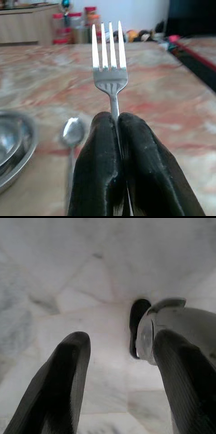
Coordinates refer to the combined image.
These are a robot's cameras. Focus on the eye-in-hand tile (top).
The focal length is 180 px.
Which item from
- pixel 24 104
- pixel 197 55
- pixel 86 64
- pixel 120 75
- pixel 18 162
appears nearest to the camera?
pixel 120 75

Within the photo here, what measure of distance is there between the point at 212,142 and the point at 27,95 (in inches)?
15.55

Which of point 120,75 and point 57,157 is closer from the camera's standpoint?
point 120,75

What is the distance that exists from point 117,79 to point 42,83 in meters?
0.410

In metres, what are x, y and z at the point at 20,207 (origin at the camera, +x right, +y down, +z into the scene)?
(-0.101, 0.115, 0.201)

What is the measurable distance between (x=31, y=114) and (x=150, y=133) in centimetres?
33.5

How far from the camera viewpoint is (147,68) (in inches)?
22.25

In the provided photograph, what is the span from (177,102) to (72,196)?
0.377 meters

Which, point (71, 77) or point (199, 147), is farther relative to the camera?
point (71, 77)

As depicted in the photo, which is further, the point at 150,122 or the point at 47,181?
the point at 150,122

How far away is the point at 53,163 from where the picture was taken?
25.5cm

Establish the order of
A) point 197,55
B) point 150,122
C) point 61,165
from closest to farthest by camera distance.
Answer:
point 61,165 → point 150,122 → point 197,55

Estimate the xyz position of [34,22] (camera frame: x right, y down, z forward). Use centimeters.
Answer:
(-39.0, -45.2, 91.7)

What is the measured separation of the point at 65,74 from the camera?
54.2 cm

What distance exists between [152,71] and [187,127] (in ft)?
0.855

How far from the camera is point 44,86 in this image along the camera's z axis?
47.0 cm

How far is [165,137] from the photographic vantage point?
30.4 cm

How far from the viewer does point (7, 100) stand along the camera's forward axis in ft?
1.352

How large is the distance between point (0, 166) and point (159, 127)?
9.89 inches

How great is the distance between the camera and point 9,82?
1.632ft

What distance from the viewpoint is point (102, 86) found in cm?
12.5

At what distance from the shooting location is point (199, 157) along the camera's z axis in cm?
26.7

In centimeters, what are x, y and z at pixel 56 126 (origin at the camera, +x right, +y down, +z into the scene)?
(-9.6, 3.4, 32.8)
